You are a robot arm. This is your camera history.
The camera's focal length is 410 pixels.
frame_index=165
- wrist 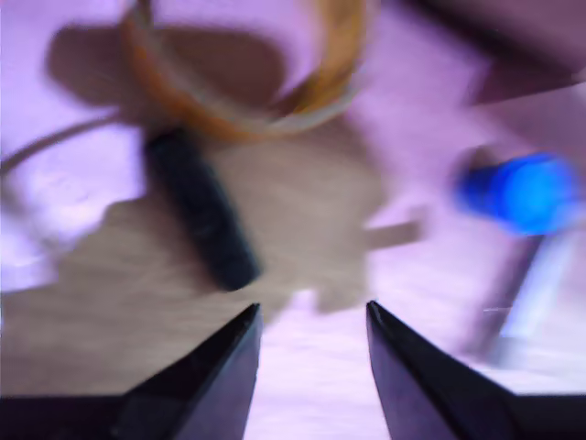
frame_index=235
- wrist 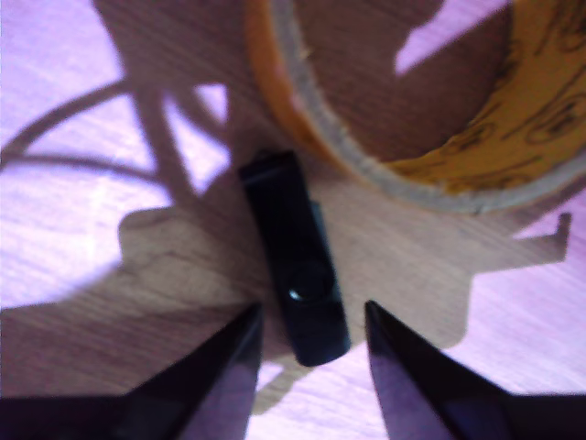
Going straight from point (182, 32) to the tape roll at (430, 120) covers 7.7 centimeters.
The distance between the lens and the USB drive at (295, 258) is 12.2 centimeters.
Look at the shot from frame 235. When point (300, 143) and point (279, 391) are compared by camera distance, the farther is point (279, 391).
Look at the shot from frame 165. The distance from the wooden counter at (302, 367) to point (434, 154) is 13.0 centimeters.
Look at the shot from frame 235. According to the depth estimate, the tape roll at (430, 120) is 13.1 centimeters from the camera.
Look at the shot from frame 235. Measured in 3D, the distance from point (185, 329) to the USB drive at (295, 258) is 4.5 centimeters.
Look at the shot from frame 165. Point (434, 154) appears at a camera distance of 22.3 centimeters.
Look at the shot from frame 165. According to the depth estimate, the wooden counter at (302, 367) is 20.3 centimeters from the camera.
